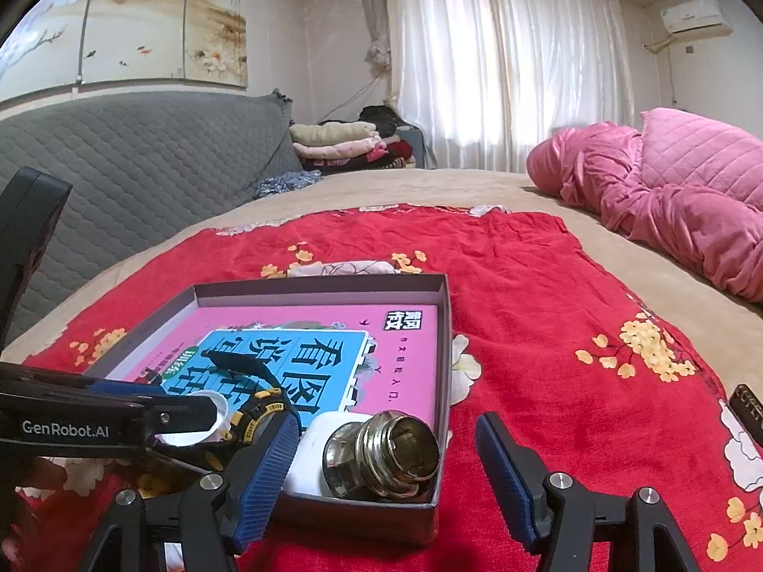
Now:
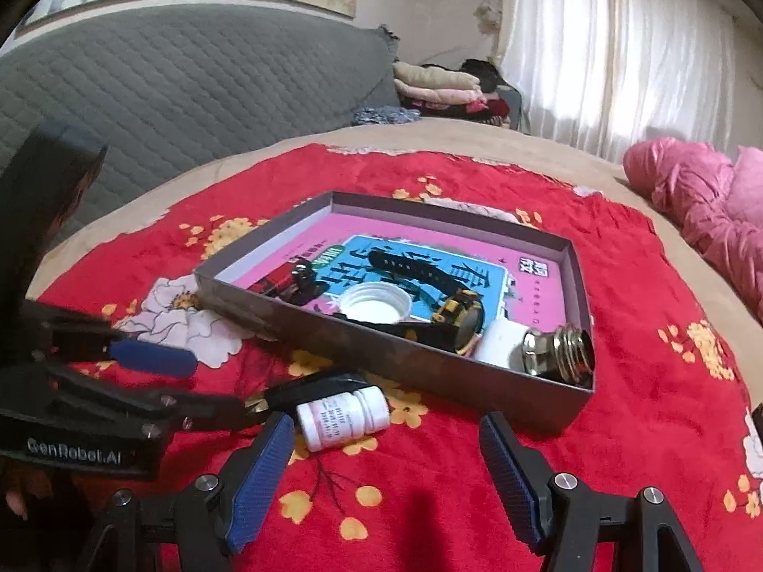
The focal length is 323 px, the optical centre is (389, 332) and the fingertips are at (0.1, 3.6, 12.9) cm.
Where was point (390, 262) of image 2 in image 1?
[227, 360]
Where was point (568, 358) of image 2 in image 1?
[374, 469]
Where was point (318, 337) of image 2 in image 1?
[154, 463]
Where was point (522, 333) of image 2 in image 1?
[329, 435]
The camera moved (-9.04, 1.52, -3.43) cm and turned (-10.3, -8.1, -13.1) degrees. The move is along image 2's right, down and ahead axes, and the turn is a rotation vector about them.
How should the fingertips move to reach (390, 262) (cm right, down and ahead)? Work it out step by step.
In image 1: (227, 360)
Lens distortion: too large to triangulate
Depth ≈ 27.4 cm
Right of the camera = (x - centre x) * depth / focal length = (390 - 389) * 27.4 / 323 = 0.1 cm
Down from the camera = (y - centre y) * depth / focal length = (262 - 332) * 27.4 / 323 = -5.9 cm
Offset = (right, down, depth) - fingertips = (0.1, -5.9, 27.4) - (0.1, 3.6, 12.9) = (0.0, -9.5, 14.5) cm
If I closed now, would that point be between the fingertips? no
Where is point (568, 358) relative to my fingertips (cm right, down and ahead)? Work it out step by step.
In image 1: (374, 469)
Lens distortion: too large to triangulate
Depth ≈ 14.9 cm
Right of the camera ≈ 9.3 cm
Down from the camera ≈ 1.4 cm
Offset = (right, down, depth) - fingertips = (9.3, 1.4, 14.9) - (0.1, 3.6, 12.9) = (9.2, -2.2, 2.0) cm
If I closed now, would that point be between the fingertips? no
